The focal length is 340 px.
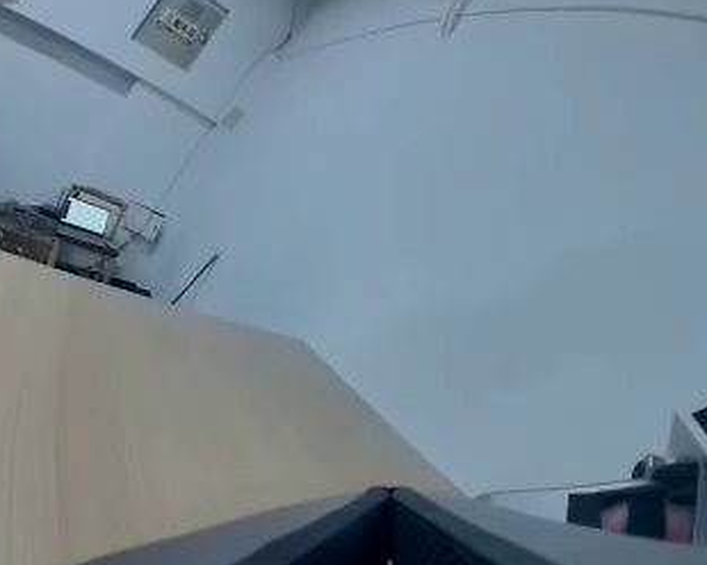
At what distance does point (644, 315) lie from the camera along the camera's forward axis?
1.748 ft

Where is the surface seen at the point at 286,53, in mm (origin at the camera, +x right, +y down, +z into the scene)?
(-515, -1710, 2348)

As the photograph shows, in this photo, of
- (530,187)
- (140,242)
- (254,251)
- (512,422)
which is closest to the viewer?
(512,422)

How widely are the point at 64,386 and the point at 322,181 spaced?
46.67 inches

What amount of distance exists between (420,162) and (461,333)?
578 mm

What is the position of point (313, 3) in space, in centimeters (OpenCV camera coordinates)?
(-36.0, -232.1, 248.3)

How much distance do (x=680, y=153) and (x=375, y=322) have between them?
87.5cm

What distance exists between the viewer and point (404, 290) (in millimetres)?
941

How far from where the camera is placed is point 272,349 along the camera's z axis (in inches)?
35.62

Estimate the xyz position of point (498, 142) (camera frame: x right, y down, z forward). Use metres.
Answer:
(0.397, -0.400, 0.890)

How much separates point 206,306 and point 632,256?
1.79 metres

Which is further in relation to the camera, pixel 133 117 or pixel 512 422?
pixel 133 117

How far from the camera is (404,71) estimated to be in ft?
4.24

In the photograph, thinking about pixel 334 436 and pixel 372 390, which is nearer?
pixel 334 436

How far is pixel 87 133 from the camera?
205.4cm

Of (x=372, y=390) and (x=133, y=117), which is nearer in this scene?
(x=372, y=390)

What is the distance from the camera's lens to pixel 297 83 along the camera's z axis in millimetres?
1959

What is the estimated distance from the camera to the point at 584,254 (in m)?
0.65

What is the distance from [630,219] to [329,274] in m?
0.88

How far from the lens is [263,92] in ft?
7.64

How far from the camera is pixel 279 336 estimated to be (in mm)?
1054

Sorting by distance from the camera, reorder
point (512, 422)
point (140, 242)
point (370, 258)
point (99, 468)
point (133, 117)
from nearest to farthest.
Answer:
point (99, 468) < point (512, 422) < point (370, 258) < point (133, 117) < point (140, 242)

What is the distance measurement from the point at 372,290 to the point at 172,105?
2339 millimetres
